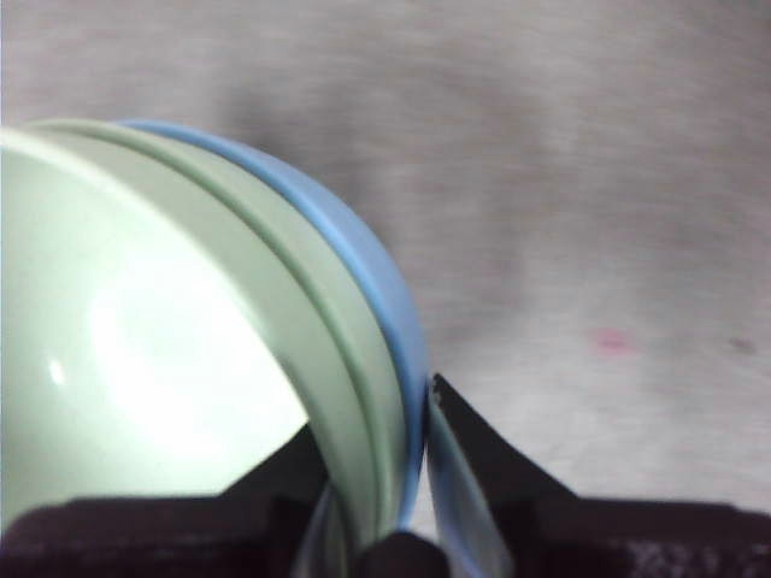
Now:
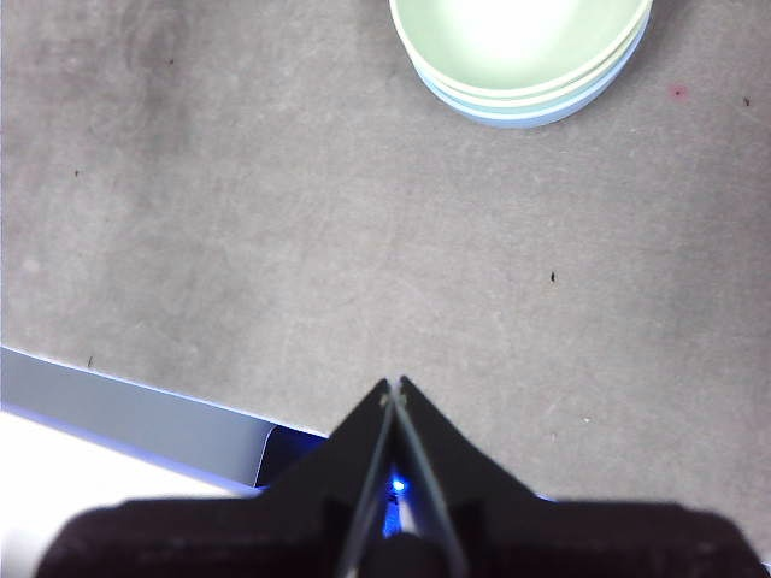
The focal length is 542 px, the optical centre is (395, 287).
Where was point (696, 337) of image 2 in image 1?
out of view
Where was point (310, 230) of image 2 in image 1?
out of view
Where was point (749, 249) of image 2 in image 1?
out of view
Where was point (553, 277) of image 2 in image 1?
out of view
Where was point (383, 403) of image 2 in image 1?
on the gripper
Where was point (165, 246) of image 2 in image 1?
out of view
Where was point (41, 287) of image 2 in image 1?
out of view
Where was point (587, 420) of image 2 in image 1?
out of view
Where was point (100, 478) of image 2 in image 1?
out of view
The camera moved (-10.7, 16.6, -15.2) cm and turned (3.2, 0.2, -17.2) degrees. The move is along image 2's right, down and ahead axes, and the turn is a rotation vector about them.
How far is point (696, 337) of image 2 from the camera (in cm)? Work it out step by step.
Same point in image 1: out of view, so can't triangulate
Depth by eye ≈ 30.6 cm
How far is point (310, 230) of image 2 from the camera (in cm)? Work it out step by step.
Same point in image 1: out of view, so can't triangulate
Depth by eye ≈ 38.6 cm
